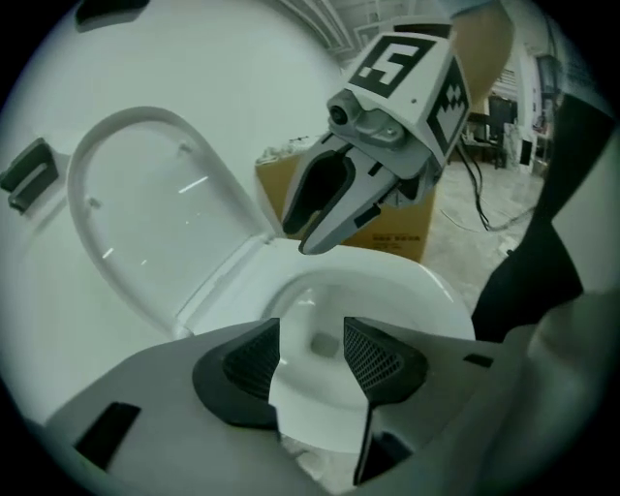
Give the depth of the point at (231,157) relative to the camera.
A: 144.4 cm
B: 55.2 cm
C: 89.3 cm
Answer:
B
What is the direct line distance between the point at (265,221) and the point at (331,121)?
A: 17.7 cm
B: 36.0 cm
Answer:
B
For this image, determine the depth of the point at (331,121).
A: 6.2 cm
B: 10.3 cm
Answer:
B
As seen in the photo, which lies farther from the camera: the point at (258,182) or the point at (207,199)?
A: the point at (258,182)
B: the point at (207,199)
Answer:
A
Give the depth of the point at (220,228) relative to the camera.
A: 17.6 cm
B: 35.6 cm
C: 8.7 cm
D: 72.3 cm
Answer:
B
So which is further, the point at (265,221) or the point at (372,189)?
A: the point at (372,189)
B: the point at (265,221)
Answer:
B
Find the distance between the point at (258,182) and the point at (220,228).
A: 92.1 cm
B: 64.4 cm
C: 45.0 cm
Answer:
C
